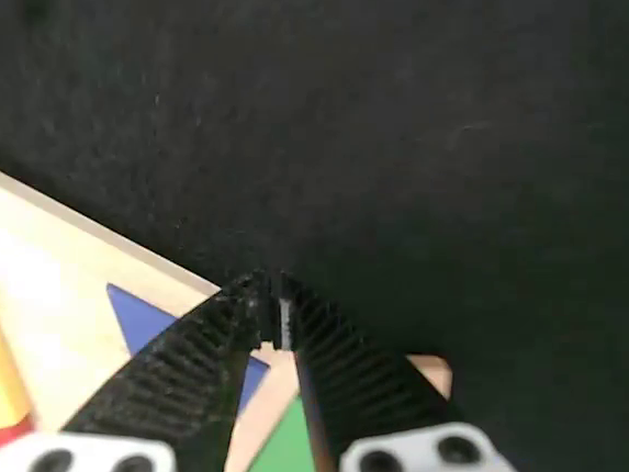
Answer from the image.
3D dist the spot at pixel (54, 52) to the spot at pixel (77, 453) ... 10 centimeters
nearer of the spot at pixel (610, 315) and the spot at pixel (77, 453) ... the spot at pixel (77, 453)
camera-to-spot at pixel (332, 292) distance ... 15 centimeters
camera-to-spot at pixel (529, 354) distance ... 16 centimeters
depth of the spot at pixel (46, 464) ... 7 centimeters
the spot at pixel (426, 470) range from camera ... 8 centimeters
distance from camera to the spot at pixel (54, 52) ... 12 centimeters
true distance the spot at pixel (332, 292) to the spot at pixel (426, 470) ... 8 centimeters
